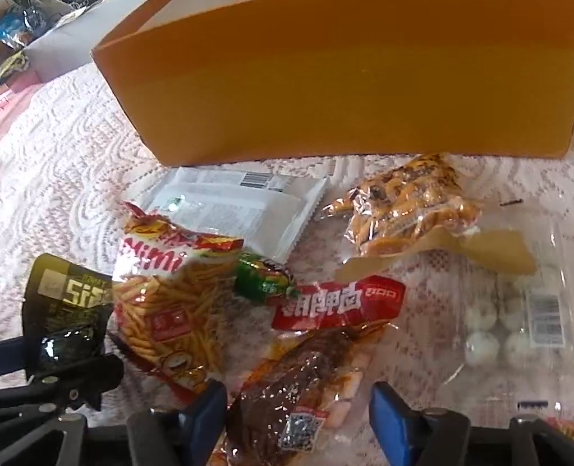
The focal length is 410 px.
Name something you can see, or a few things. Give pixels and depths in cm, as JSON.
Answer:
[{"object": "white packet", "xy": [239, 206], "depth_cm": 25.1}, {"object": "open orange box", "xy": [362, 100], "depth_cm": 23.3}, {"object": "orange-brown snack bag", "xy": [407, 206], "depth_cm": 18.8}, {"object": "green candy", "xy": [261, 279], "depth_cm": 19.8}, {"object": "Mimi chip bag", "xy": [177, 307], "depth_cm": 17.6}]

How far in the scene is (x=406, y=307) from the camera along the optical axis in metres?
0.195

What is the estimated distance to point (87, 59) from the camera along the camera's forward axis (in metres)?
1.812

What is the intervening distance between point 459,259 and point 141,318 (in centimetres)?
15.5

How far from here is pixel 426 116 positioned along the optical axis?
0.230 meters

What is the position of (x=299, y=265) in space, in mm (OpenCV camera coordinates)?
(7, 18, 230)

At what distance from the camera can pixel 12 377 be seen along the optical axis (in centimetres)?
23.9

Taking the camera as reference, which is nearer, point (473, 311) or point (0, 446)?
point (0, 446)

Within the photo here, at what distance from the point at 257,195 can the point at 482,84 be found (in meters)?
0.145

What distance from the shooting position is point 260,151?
28.5 centimetres

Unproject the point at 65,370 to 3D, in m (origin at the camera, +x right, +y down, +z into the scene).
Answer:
(-0.099, 0.058, 0.161)

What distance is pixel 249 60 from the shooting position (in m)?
0.226

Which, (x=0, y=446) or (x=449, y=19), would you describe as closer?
(x=0, y=446)

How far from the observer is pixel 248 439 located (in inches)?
5.00

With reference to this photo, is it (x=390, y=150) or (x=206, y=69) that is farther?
(x=390, y=150)

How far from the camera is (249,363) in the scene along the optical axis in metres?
0.200

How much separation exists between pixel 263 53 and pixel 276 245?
0.109m

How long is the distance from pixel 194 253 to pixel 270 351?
0.211 feet
